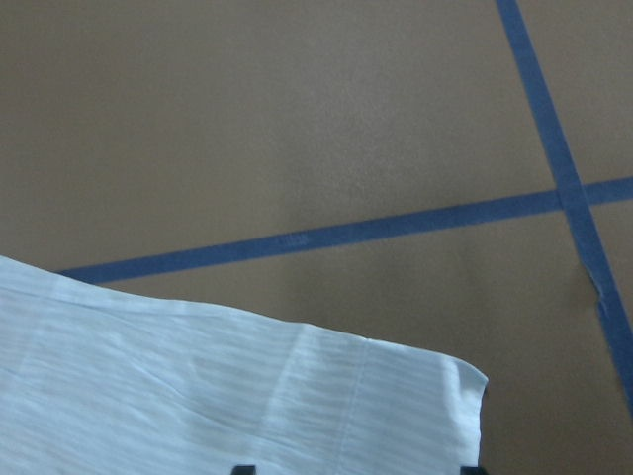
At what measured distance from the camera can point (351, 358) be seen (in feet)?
0.618

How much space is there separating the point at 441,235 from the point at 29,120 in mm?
245

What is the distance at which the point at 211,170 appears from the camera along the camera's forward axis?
0.769ft

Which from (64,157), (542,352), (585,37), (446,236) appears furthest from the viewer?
(64,157)

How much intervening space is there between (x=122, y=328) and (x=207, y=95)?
130 millimetres

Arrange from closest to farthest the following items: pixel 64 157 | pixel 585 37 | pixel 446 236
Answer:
1. pixel 446 236
2. pixel 585 37
3. pixel 64 157

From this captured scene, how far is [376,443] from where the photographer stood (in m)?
0.175

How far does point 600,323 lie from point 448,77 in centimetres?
13.2

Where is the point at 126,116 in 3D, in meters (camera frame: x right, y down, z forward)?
(-0.108, -0.067, 0.258)

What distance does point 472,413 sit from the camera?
0.173m

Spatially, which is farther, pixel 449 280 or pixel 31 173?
pixel 31 173

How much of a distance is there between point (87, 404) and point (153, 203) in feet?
0.322

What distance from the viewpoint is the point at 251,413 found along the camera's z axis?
18.8 centimetres

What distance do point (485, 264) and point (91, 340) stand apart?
7.12 inches

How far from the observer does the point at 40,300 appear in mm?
224

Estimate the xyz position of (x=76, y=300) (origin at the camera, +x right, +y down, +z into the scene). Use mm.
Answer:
(-116, 31, 221)

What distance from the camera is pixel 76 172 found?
25.0 cm

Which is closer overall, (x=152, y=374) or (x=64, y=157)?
(x=152, y=374)

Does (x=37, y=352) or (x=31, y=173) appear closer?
(x=37, y=352)

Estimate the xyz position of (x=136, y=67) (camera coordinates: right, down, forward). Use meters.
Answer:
(-0.106, -0.099, 0.269)

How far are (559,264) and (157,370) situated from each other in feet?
0.581

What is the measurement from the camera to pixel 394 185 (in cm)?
21.3

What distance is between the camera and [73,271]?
0.229m
